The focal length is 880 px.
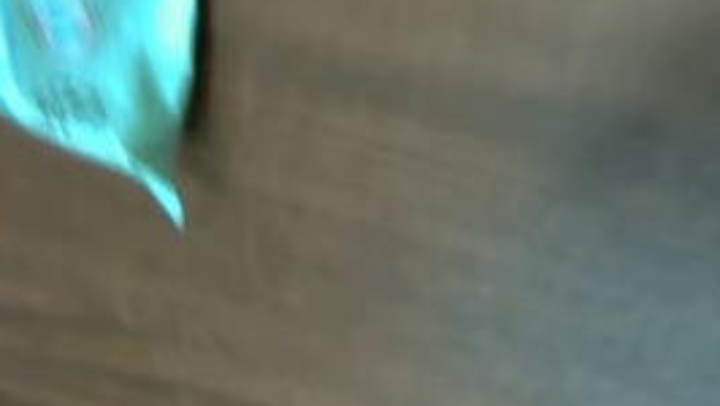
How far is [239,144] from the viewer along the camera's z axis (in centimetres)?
20.1

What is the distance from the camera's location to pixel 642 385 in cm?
17.5

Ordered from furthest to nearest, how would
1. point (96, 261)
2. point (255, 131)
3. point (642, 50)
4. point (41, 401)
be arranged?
1. point (41, 401)
2. point (96, 261)
3. point (255, 131)
4. point (642, 50)

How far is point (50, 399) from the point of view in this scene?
284 mm

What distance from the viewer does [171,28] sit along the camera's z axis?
0.185 meters

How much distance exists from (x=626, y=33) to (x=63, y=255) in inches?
6.61

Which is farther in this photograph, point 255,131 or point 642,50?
point 255,131

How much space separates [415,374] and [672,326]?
0.208ft

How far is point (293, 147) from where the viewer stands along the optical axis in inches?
7.65

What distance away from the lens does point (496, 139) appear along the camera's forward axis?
16.9cm

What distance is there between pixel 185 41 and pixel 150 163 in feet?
0.086

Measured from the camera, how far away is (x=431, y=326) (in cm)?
19.6

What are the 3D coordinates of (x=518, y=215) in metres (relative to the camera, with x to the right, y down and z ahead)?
(0.032, 0.002, 0.173)

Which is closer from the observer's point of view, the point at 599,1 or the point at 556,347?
the point at 599,1

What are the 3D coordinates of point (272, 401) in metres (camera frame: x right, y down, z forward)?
(-0.023, 0.053, 0.233)

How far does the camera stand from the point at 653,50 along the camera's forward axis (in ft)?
0.483

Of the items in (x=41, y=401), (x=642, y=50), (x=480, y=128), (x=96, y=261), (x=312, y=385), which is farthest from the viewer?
(x=41, y=401)

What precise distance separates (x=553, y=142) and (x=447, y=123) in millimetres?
22

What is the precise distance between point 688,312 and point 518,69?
57mm

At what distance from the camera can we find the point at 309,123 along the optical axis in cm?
18.9

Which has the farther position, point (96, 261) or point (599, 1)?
point (96, 261)

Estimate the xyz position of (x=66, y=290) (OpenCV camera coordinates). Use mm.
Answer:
(-82, 25, 256)

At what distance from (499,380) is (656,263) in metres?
0.048
